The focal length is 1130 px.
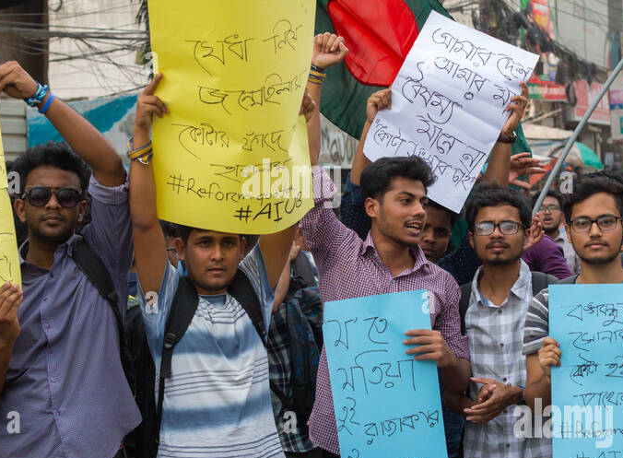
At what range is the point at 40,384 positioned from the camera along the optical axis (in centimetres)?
389

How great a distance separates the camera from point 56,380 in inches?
153

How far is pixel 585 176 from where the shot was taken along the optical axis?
173 inches

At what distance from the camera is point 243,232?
3951mm

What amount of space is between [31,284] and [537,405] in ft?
6.22

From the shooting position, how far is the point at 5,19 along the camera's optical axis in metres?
20.0

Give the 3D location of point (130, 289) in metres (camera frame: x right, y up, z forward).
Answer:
(-0.78, -0.26, 4.82)

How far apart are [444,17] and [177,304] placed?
2.17 meters

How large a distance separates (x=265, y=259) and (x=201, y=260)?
0.33 meters

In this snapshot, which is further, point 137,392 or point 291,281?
point 291,281

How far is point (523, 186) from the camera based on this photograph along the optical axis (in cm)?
1319

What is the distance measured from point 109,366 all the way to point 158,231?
50 cm

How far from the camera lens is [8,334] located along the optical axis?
3745mm

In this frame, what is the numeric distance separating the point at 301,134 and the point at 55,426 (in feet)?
4.50

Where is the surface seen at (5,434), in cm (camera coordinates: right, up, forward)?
(-106, -71, 390)

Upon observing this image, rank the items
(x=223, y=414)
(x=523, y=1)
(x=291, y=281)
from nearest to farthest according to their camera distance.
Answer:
1. (x=223, y=414)
2. (x=291, y=281)
3. (x=523, y=1)

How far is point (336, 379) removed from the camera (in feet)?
13.4

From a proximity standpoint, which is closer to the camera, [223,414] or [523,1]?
[223,414]

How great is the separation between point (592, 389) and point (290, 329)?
123 cm

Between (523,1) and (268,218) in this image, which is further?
(523,1)

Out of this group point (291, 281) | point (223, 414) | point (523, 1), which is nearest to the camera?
point (223, 414)

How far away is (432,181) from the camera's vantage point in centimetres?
452

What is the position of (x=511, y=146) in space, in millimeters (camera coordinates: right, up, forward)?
(928, 382, 5275)
